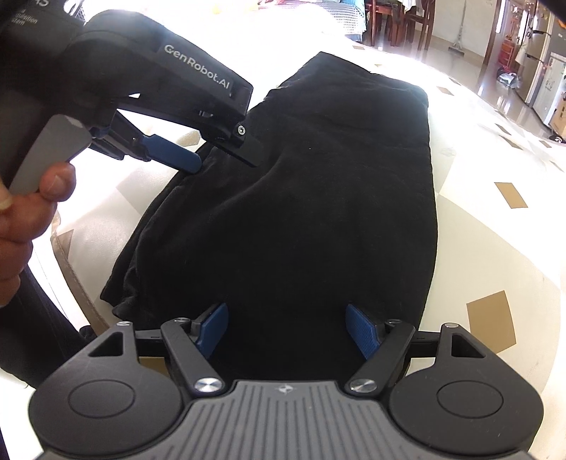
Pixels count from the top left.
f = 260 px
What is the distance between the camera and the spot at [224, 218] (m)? 0.177 metres
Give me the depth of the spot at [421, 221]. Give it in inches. 7.1 inches
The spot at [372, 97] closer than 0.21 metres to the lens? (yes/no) no
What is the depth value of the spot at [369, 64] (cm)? 53.6 centimetres
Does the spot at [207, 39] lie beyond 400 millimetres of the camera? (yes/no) yes
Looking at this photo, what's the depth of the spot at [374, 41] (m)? 1.711 metres
